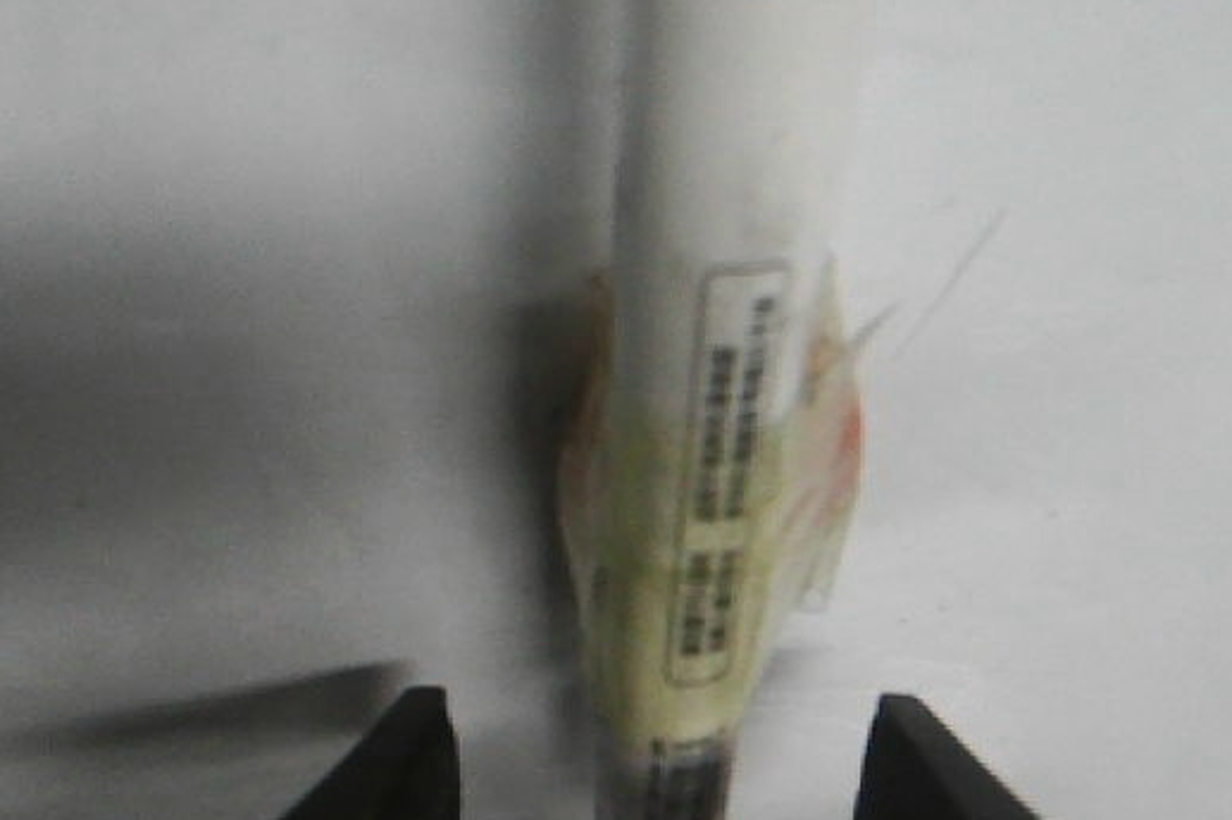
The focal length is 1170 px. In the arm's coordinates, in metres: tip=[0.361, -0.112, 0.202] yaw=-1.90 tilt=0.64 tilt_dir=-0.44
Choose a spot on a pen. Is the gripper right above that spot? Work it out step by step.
Pen: pixel (711, 451)
Going straight down, the gripper lands at: (664, 775)
Offset right in the image ≈ -0.001 m
Offset up in the image ≈ 0.024 m
Image right, in the arm's axes = (cos(yaw), sin(yaw)) = (cos(-1.90), sin(-1.90)) = (-0.323, -0.946)
Image up, in the arm's axes = (-sin(yaw), cos(yaw)) = (0.946, -0.323)
Move = offset right × image right + offset up × image up = -0.001 × (-0.323, -0.946) + 0.024 × (0.946, -0.323) = (0.023, -0.007) m
Goal = tip + move = (0.361, -0.112) + (0.023, -0.007) = (0.384, -0.119) m
Distance to move = √(0.023² + (-0.007)²) = 0.024 m
Lined up (within 0.02 m)? 0.024 ≥ 0.02, so no
